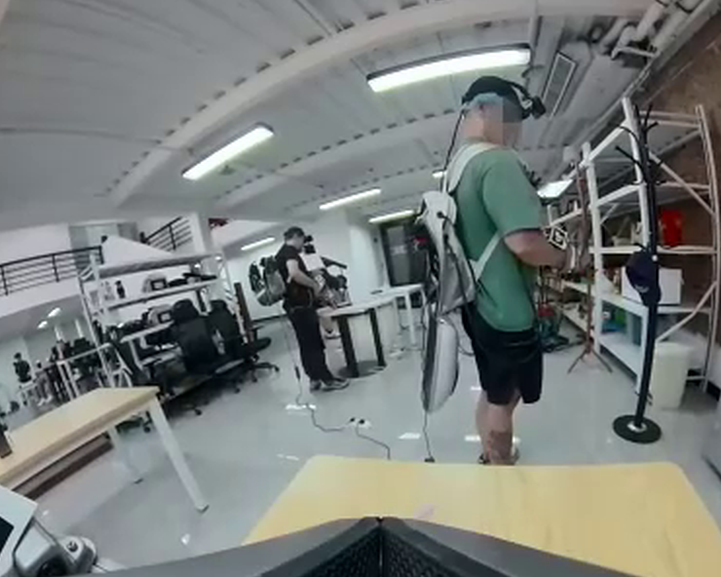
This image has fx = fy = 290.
* **depth of the point at (638, 324):** 1.94m
* **depth reading for the point at (182, 199):** 4.18m
* **the point at (193, 330) camera distance:** 3.38m
* **camera range to the point at (566, 336):** 2.97m
* **3D dist the point at (638, 324) to the point at (145, 480):** 4.18m
* **depth of the point at (145, 480):** 1.60m
* **the point at (225, 147) depth:** 2.67m
* **the point at (205, 193) depth value:** 4.36m
